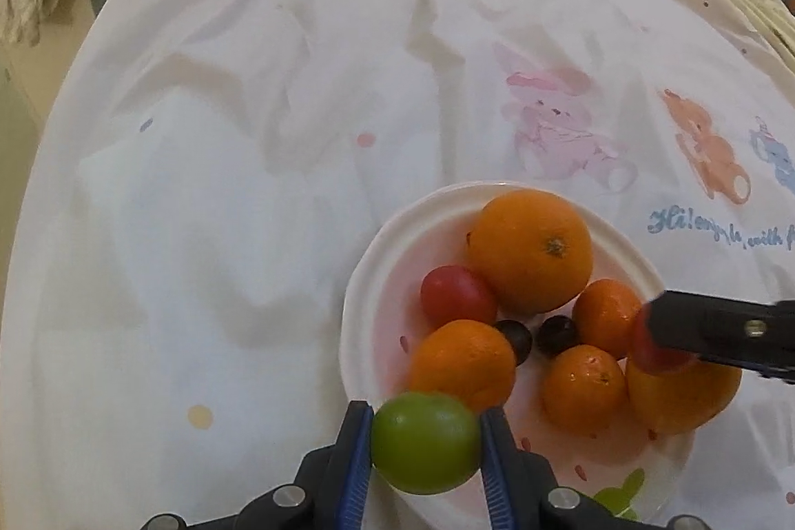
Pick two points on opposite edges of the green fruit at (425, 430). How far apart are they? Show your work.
Real span ≈ 2.9 cm
Edge pixels: (425, 392), (425, 495)
Span in pixels = 495 - 392 = 103 px
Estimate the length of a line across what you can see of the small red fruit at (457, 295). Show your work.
Real span ≈ 3.4 cm
Edge pixels: (419, 300), (491, 292)
Span in pixels = √((491 - 419)² + (300 - 292)²) = 72 px
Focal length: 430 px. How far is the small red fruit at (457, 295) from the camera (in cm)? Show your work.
Depth = focal length × real span / span in pixels = 430 × 3.4 / 72 = 20.3 cm
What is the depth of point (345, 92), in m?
0.247
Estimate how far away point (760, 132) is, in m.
0.356
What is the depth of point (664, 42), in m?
0.386
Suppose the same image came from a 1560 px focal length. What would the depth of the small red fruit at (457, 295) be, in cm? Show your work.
Depth = focal length × real span / span in pixels = 1560 × 3.4 / 72 = 73.7 cm
